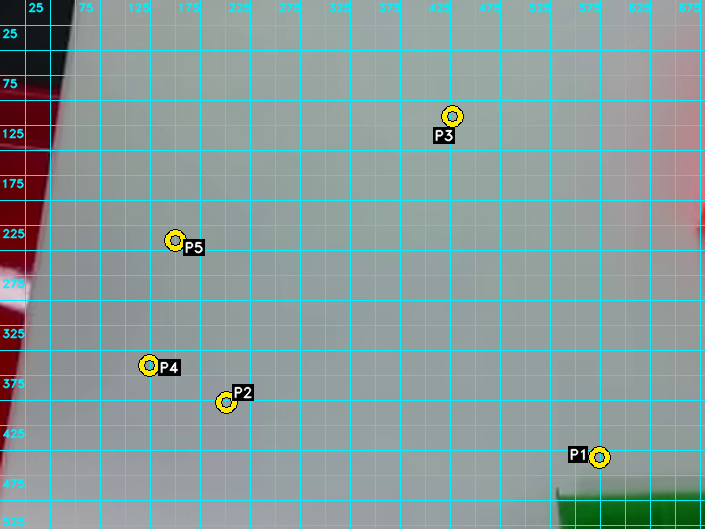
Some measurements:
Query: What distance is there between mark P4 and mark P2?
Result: about 0.5 inches
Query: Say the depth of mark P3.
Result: about 8.7 inches
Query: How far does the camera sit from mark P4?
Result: about 8.6 inches
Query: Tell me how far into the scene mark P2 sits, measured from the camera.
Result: about 8.5 inches
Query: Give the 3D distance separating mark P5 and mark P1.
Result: about 2.9 inches
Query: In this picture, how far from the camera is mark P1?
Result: about 8.3 inches
